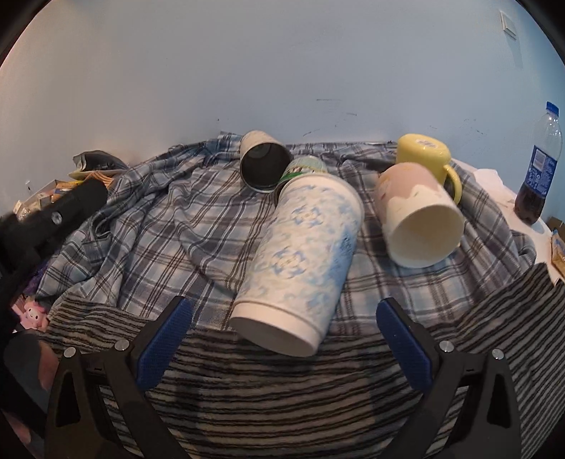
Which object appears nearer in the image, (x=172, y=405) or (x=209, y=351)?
(x=172, y=405)

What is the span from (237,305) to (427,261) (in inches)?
7.63

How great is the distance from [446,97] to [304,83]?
402mm

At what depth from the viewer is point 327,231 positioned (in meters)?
0.147

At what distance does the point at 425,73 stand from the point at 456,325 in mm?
579

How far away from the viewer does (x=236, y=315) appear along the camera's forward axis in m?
0.118

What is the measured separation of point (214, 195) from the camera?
1.204ft

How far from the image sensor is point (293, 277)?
121mm

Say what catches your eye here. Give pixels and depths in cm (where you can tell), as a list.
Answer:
- steel tumbler [264, 161]: 35.2 cm
- striped cloth [283, 396]: 10.6 cm
- green can [305, 168]
- yellow mug [426, 153]: 23.0 cm
- cola bottle [539, 168]

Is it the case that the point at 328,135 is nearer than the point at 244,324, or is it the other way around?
the point at 244,324

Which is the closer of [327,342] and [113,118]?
[327,342]

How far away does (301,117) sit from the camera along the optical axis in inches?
19.04

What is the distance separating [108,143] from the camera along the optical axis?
19.23 inches

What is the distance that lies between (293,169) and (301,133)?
0.990 feet

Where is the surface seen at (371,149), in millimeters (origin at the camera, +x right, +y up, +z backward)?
(176, 159, -393)

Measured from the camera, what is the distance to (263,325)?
111 mm

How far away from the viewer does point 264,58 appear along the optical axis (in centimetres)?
38.6

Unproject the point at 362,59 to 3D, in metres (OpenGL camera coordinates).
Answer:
(0.185, 0.397, -0.374)
